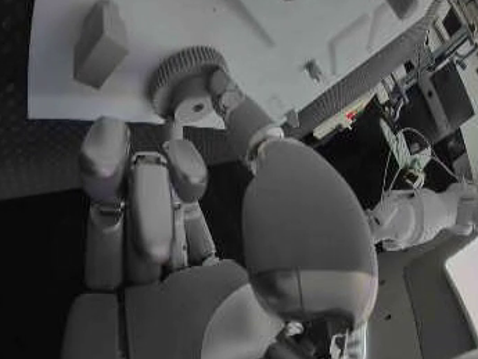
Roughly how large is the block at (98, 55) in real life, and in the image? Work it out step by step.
Real size ≈ 3.0 cm
Endpoints: (88, 85), (116, 5)
Apparent size = sqrt((116 - 88)^2 + (85 - 5)^2) = 85 px
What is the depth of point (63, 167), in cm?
14.9
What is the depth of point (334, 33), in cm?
15.5
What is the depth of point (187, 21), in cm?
9.2
